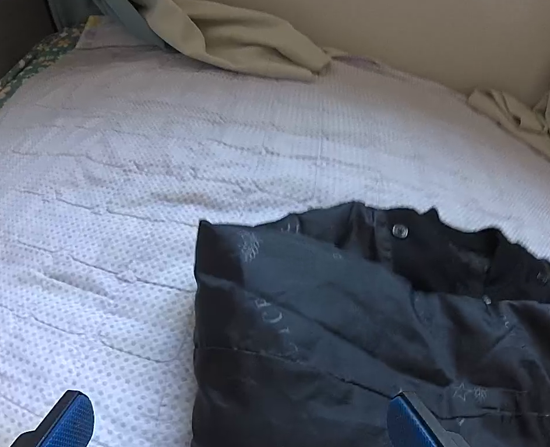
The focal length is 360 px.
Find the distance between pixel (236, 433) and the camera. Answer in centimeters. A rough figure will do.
I'd say 16 centimeters.
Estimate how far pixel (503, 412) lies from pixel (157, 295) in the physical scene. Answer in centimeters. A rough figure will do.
My estimate is 29 centimeters.
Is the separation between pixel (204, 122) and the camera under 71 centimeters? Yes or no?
Yes.
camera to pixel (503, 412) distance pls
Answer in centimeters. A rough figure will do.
Roughly 20 centimeters from the viewpoint.
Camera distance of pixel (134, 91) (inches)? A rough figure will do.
21 inches from the camera.
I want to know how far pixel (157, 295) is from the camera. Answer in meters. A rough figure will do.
It's roughly 0.28 meters from the lens.
